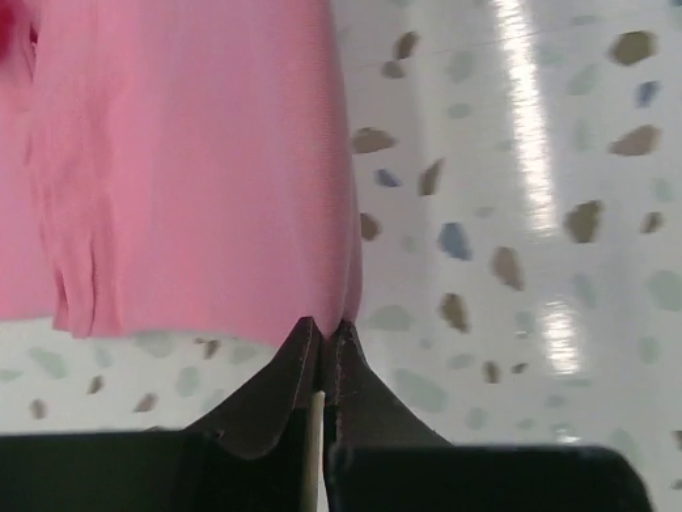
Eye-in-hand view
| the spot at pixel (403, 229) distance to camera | 0.233 metres |
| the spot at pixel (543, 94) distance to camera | 0.220 metres |
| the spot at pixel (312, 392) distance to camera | 0.093 metres |
